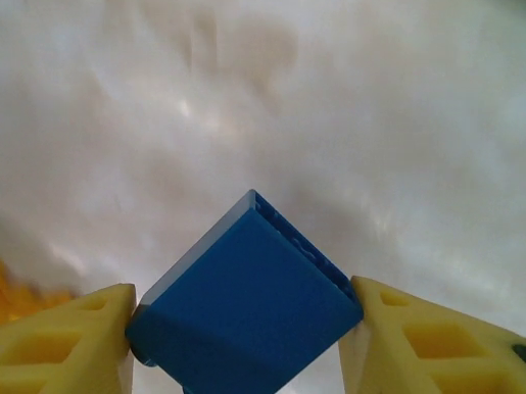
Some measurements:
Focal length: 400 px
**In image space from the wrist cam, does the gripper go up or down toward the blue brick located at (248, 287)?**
Up, toward the blue brick located at (248, 287).

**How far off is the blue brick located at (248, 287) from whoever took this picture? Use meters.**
I'd estimate 0.08 m.

